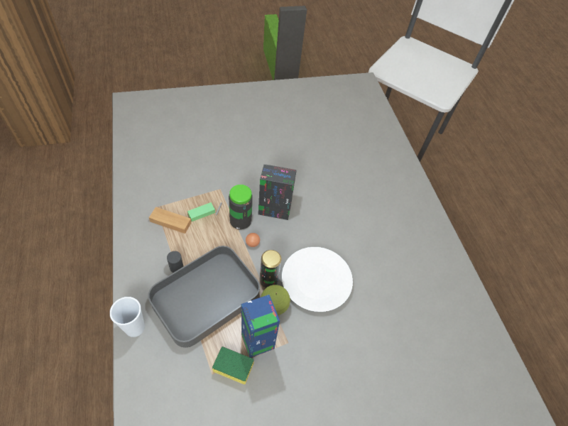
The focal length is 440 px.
Tell me the distance from the viewpoint to the tray seen at (203,295). Reply in plain English.
Depth: 1.20 meters.

camera to pixel (209,269) distance pls
Reply in plain English.
1.25 meters.

What's the range from the camera to the cup seen at (126,314)? Reply in plain English.
Depth: 1.11 meters.

What's the distance from my viewpoint to the cylinder seen at (175,260)? Reply in plain English.
I'd say 1.19 meters.

Find which of pixel (412,418) and the box seen at (276,191) lies farther from the camera. Reply in plain English.
The farther one is the box seen at (276,191).

Say the depth of pixel (342,283). Reply in plain English.
It's roughly 1.25 meters from the lens.

